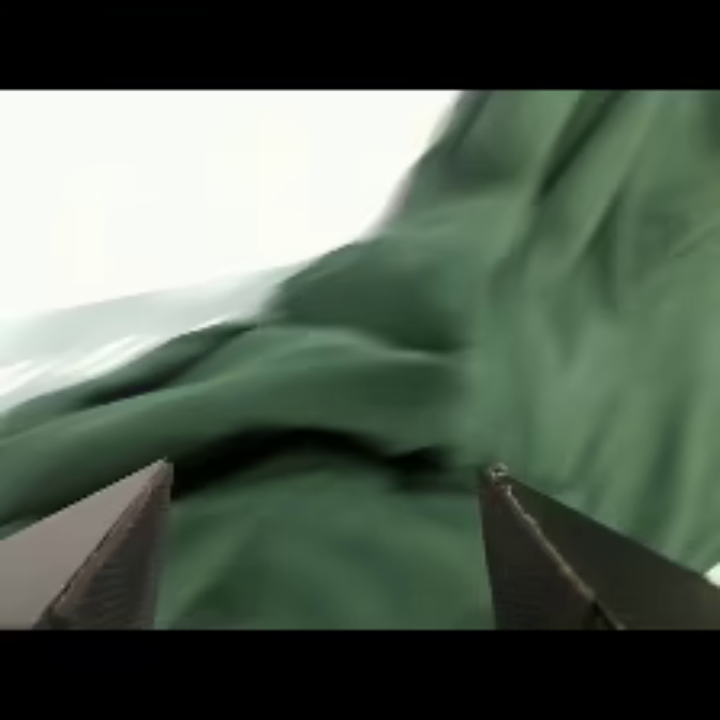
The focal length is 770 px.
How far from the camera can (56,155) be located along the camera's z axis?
24.8 cm

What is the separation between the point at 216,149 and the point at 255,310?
0.060 meters

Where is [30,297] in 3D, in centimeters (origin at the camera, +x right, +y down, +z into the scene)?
(-9.8, -2.4, 24.8)

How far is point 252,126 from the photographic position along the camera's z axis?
285 millimetres

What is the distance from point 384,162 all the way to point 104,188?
118mm

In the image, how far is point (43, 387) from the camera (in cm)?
25.2

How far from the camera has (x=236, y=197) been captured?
284 mm

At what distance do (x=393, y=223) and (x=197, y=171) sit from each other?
89 mm

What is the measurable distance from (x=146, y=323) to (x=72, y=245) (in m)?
0.036

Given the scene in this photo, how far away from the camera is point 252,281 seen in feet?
0.953

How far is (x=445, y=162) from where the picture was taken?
336mm

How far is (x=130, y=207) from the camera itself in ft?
0.862

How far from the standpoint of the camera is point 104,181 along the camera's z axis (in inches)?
10.13

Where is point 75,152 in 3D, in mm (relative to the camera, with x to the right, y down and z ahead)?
(-84, -72, 251)

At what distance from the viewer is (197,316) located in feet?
0.918

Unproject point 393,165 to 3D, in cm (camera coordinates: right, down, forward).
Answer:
(2.4, -8.6, 32.2)

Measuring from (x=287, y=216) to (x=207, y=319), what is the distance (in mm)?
51

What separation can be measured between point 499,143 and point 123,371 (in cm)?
19.5
